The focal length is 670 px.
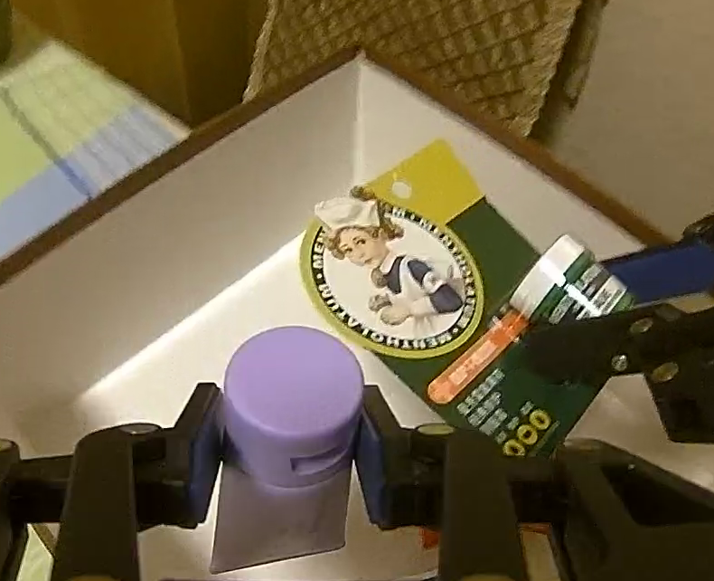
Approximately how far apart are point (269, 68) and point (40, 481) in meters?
0.91

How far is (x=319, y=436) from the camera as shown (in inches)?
4.86

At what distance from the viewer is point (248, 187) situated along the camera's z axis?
12.92 inches

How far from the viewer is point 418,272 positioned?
0.23m

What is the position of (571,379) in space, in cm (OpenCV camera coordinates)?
(6.8, 2.9, 20.6)

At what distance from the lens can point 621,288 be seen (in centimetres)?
21.5

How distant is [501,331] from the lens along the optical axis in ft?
0.72

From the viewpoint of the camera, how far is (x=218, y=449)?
0.429 feet

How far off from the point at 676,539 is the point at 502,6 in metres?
0.68

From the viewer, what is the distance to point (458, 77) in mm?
742

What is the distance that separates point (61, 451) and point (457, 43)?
60.2cm

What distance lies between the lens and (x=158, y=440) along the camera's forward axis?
11.1 cm

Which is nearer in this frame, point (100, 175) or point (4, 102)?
point (100, 175)

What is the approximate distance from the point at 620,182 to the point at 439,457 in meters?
0.81

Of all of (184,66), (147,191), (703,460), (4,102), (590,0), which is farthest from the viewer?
(184,66)

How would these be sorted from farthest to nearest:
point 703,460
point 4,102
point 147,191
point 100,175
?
1. point 4,102
2. point 100,175
3. point 703,460
4. point 147,191

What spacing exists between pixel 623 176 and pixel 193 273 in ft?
2.15

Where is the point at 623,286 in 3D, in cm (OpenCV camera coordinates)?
(9.0, 0.0, 21.6)

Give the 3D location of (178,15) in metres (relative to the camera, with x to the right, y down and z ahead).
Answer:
(-0.245, -0.381, 0.860)

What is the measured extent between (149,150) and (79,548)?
1.305 ft

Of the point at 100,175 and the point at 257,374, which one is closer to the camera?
the point at 257,374

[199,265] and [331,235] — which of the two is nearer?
[331,235]

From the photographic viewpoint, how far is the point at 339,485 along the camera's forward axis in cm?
14.2
